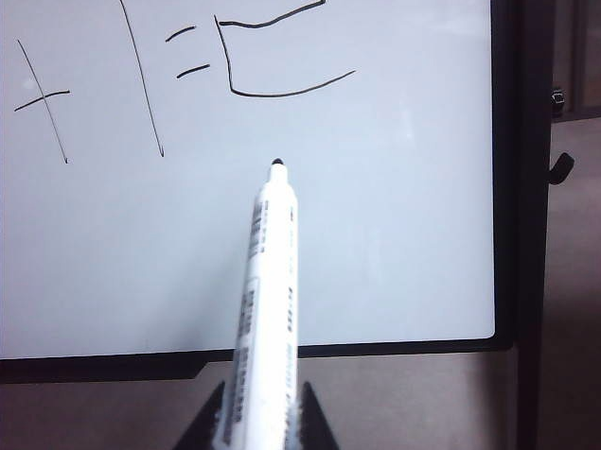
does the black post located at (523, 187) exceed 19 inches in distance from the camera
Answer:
No.
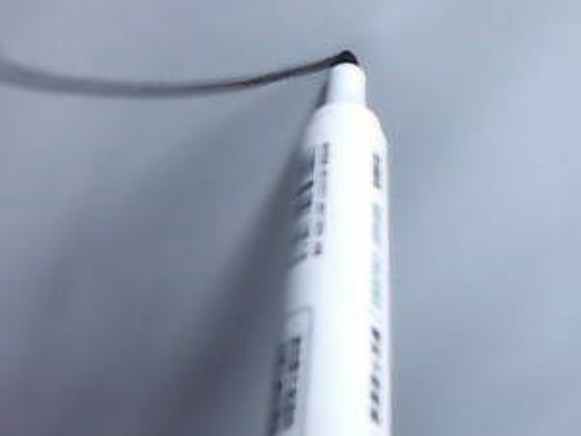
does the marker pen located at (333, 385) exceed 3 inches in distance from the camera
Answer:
Yes.
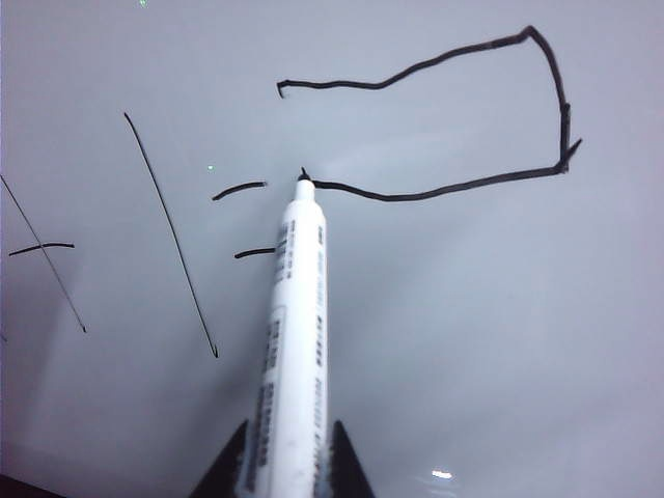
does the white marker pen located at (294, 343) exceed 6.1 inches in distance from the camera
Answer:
No.
